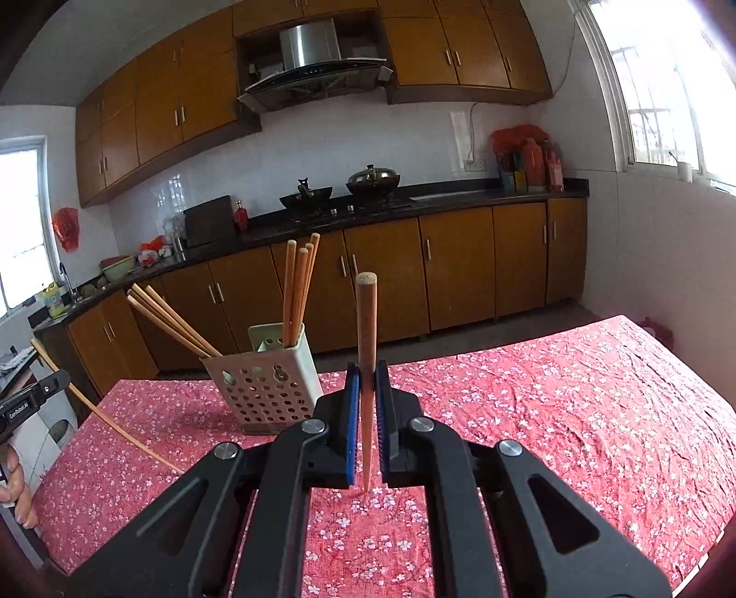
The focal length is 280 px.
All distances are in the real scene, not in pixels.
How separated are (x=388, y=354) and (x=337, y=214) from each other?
828mm

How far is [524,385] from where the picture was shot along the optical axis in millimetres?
358

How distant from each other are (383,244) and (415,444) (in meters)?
1.362

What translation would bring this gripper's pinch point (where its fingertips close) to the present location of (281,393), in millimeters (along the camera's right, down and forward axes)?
(-107, 80, 195)

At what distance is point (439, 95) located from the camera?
1449mm

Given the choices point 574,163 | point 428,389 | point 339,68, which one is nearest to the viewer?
point 428,389

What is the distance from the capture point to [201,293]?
1.420 meters

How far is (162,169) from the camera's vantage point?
1.565m

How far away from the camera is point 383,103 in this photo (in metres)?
1.591

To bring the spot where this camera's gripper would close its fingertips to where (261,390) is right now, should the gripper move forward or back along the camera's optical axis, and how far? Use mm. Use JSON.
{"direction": "forward", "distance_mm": 189}

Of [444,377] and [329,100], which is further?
[329,100]

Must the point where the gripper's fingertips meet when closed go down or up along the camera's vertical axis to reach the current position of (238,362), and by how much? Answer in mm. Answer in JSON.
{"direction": "down", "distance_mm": 37}

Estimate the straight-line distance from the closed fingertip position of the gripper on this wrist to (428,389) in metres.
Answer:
0.300

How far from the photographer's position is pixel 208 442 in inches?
13.34

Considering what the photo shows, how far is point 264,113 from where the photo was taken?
156.5cm

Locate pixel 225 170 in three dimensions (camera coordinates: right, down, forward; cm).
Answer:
(-101.0, -90.8, 169.0)

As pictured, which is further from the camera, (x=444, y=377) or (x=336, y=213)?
(x=336, y=213)

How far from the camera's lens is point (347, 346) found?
1.611m

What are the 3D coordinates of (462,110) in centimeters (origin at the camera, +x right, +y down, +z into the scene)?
(67.4, -133.7, 161.0)

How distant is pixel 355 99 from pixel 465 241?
1.211 metres

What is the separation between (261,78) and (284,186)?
0.865 m

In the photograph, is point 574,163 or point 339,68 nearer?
point 339,68

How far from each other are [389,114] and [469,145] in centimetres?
60.2

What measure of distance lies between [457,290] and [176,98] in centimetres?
211.2

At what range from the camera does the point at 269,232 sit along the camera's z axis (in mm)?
1477

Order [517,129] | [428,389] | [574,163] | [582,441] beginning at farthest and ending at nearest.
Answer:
[517,129], [574,163], [428,389], [582,441]

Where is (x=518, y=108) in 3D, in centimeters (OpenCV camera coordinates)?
(116.1, -146.0, 158.9)
